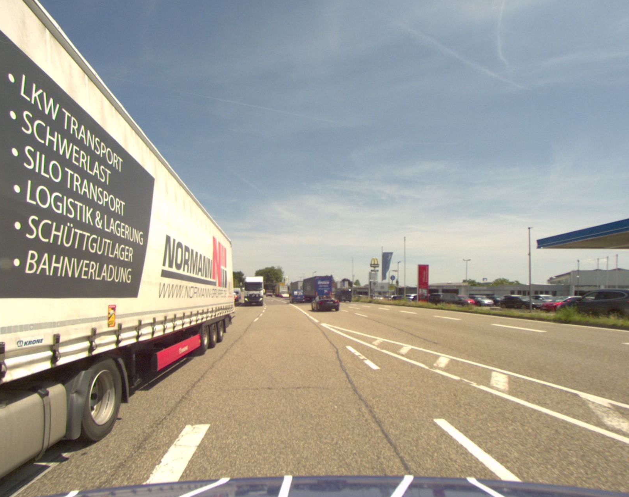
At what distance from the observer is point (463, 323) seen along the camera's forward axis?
16168mm

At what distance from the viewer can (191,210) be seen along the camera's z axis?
8126 millimetres

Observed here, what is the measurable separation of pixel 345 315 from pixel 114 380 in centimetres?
1982

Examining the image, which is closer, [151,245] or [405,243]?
[151,245]

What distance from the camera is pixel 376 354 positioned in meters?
8.93

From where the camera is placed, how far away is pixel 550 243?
89.2ft

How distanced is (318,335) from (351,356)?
4448 mm

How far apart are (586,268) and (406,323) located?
73713mm

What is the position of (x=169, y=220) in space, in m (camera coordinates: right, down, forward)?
(-2.57, -0.48, 6.18)

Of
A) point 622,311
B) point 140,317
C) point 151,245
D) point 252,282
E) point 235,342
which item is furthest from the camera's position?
point 252,282

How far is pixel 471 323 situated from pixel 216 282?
11472 mm

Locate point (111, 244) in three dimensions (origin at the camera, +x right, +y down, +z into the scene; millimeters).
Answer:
(-2306, -44, 3912)

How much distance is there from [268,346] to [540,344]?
7.74 metres

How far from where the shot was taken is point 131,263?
14.2 ft

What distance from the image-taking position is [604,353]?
28.1 ft

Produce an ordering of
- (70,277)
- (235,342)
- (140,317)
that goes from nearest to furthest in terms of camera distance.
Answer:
(70,277) → (140,317) → (235,342)

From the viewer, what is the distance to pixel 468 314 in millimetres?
21290

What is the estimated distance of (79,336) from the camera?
3.30m

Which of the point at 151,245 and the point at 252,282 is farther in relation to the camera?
the point at 252,282

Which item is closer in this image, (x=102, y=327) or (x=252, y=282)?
(x=102, y=327)

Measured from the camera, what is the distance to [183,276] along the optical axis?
6.79 m

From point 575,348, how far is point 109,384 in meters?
10.6

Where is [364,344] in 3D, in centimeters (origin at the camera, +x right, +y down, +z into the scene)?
(148, 293, 1067)
